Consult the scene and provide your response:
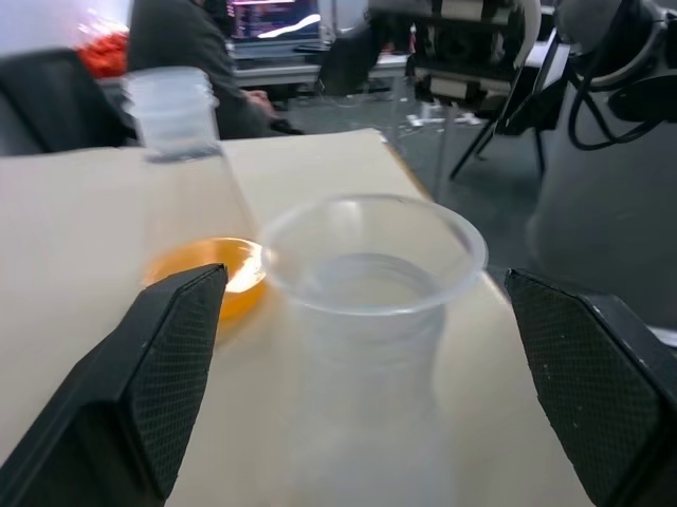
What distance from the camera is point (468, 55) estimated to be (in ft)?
0.631

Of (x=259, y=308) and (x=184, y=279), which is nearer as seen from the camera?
(x=184, y=279)

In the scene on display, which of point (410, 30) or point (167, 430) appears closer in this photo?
point (167, 430)

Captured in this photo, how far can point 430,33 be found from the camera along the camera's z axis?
0.645 feet

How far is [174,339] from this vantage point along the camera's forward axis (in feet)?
0.223

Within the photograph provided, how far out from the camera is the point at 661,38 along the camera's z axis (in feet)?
0.952

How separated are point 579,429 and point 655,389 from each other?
0.061 ft

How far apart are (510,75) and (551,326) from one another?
146 millimetres

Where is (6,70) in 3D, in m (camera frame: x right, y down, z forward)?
(-0.672, -0.373, 0.832)

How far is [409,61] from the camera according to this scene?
211 millimetres

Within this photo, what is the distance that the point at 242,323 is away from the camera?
0.270 m

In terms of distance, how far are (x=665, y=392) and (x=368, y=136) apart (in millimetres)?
582

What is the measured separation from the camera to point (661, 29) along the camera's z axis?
28.8 cm

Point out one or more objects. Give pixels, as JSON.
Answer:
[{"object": "larger flask", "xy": [188, 180]}]

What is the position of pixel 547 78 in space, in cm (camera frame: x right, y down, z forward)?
(8.3, -7.0, 16.4)

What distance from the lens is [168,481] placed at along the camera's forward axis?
0.221ft

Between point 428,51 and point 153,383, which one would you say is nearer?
point 153,383

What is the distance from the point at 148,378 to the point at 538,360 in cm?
7.4
